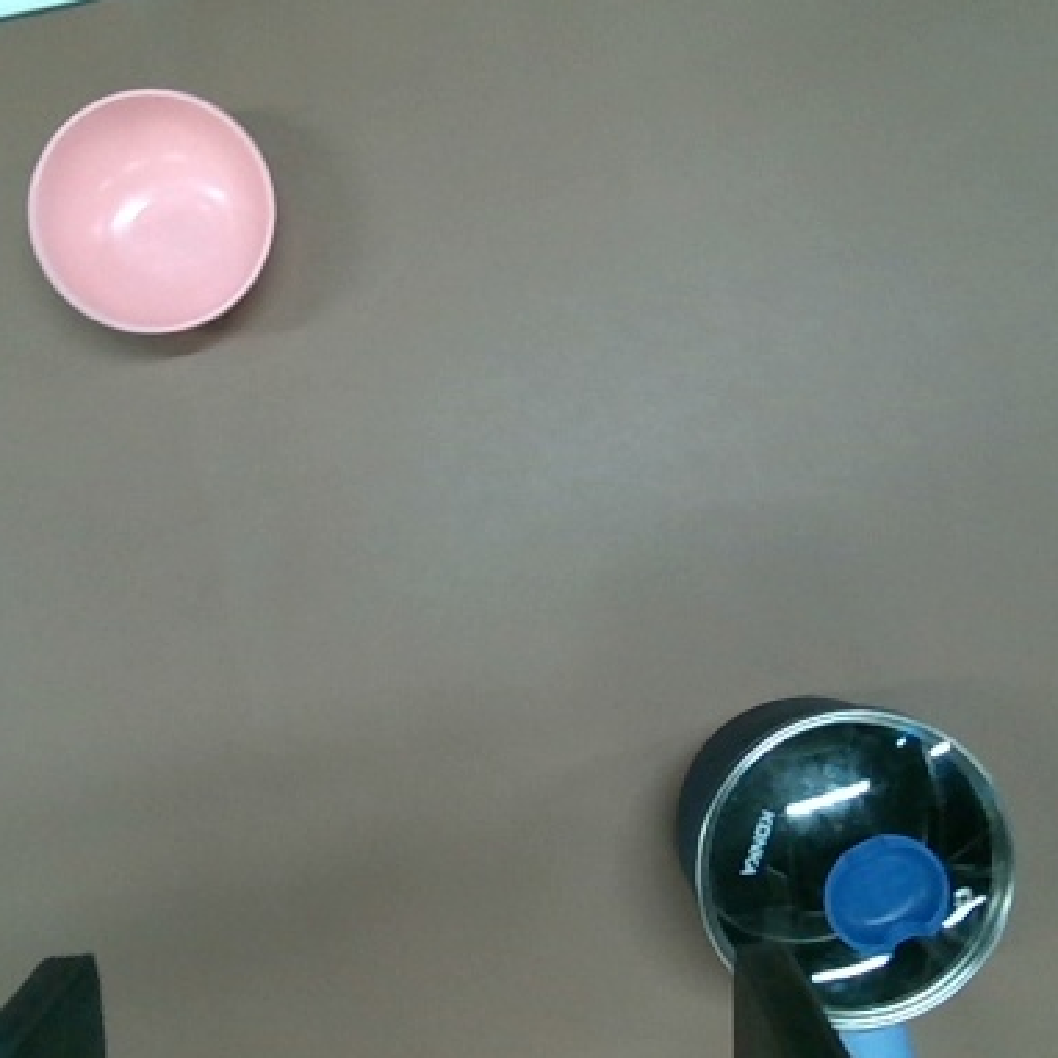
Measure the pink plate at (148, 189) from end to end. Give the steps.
True span ≈ 13.9 cm
Edge pixels: (29, 210), (275, 210)
Apparent span = 275 − 29 = 246 px
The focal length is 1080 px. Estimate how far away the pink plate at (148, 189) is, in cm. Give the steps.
Depth = focal length × true span ÷ apparent span = 1080 × 13.9 ÷ 246 = 61.0 cm
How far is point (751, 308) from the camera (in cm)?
65.1
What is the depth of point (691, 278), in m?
0.65
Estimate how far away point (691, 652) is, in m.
0.66
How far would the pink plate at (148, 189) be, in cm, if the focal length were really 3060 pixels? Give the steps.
Depth = focal length × true span ÷ apparent span = 3060 × 13.9 ÷ 246 = 172.9 cm
